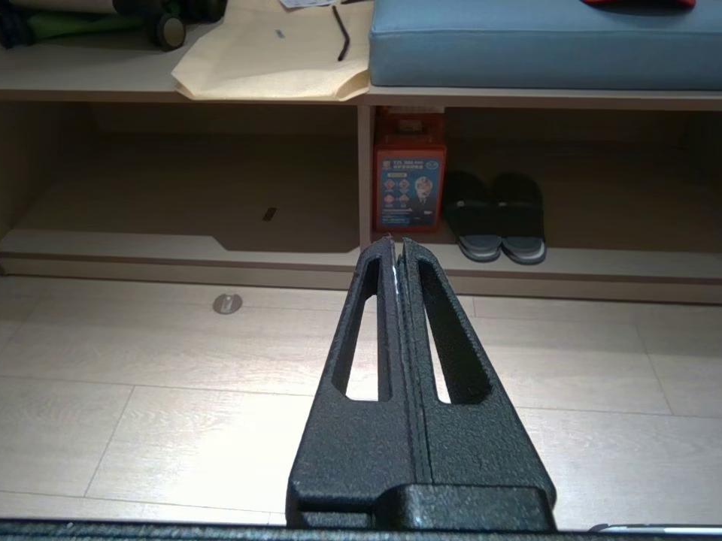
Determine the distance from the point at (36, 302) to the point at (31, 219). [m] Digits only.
0.213
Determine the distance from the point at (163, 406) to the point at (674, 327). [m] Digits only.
0.973
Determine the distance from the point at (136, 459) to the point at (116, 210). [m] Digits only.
0.596
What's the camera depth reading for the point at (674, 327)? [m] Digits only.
0.950
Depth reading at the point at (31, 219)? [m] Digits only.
1.087
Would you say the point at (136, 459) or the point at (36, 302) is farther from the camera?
point at (36, 302)
